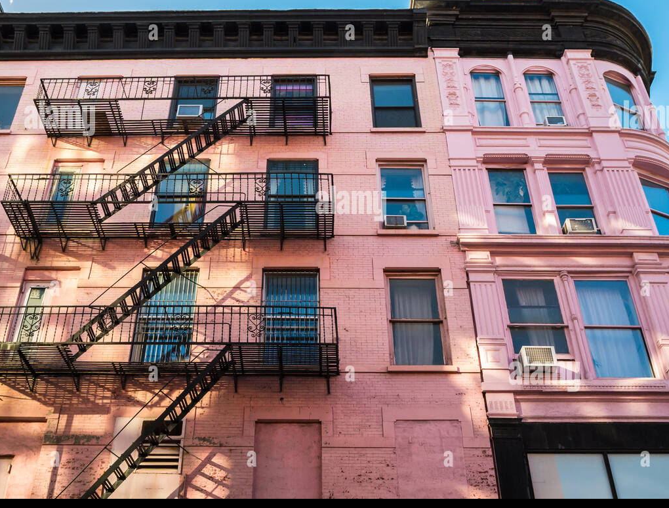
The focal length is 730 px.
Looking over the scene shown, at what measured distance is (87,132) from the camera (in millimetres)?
18882

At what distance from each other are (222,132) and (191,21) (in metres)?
4.66

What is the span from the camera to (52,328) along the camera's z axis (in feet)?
52.4

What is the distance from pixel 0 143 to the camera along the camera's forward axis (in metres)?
19.1

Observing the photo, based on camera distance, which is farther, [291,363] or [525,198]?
[525,198]

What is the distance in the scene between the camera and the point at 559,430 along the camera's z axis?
1441cm

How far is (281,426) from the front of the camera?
1492cm

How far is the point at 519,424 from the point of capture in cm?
1451

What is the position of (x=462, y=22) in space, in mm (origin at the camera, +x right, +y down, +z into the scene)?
(3792, -6835, 21416)

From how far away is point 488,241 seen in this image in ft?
55.0

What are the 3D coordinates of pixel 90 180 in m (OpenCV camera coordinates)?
(-6.01, -1.81, 18.18)

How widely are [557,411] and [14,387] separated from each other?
11.0 m

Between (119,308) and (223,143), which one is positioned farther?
(223,143)

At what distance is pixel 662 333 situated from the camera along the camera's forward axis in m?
15.5

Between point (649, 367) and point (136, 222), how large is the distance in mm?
11869

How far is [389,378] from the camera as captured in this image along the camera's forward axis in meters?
15.2

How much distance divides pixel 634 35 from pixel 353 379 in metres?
14.5

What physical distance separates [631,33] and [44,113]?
17040 millimetres

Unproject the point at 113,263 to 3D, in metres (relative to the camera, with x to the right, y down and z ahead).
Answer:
(-5.05, 0.21, 16.91)

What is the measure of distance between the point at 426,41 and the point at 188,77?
690 centimetres

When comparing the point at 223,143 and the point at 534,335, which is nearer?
the point at 534,335
